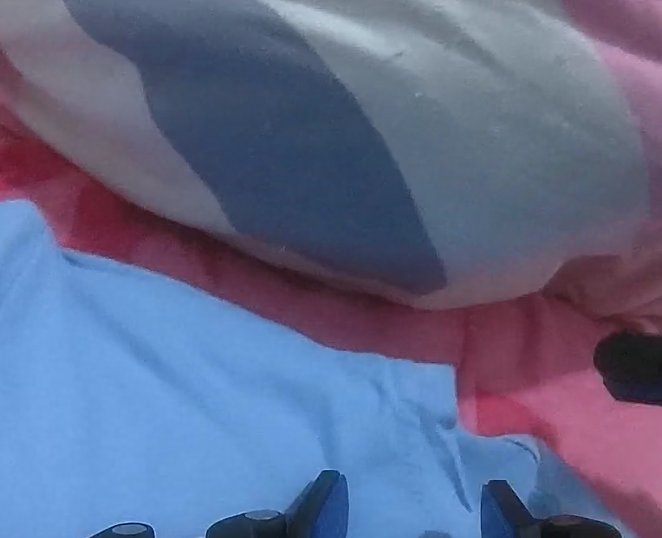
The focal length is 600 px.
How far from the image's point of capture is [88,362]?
0.138 metres

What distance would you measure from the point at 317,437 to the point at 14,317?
0.085 meters

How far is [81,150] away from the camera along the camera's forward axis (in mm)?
195

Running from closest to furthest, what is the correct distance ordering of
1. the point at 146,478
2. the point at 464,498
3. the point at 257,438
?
the point at 146,478 → the point at 257,438 → the point at 464,498

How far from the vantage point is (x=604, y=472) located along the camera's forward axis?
8.75 inches

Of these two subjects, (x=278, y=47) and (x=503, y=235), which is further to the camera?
(x=503, y=235)

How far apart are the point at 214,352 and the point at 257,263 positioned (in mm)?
57

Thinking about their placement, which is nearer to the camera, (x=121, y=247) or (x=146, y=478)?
(x=146, y=478)

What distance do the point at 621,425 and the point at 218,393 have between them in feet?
0.668

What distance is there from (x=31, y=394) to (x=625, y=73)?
17.0 cm

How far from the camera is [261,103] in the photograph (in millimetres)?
165

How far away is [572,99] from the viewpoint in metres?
0.151

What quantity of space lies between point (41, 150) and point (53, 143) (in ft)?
0.034

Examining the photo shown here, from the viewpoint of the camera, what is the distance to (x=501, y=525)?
0.353ft

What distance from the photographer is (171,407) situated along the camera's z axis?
14.0cm

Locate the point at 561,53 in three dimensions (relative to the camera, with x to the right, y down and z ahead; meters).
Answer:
(0.059, -0.059, 0.147)

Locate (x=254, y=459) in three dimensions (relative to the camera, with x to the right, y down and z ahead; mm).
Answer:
(-19, 45, 140)

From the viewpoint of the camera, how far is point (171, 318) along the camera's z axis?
166 mm

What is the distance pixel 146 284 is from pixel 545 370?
18.4 centimetres

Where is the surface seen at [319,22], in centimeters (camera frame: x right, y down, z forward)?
(-0.5, -6.6, 15.3)

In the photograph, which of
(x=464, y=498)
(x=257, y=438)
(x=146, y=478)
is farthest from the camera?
(x=464, y=498)

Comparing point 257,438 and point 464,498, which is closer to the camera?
point 257,438

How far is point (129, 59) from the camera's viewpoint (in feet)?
0.562
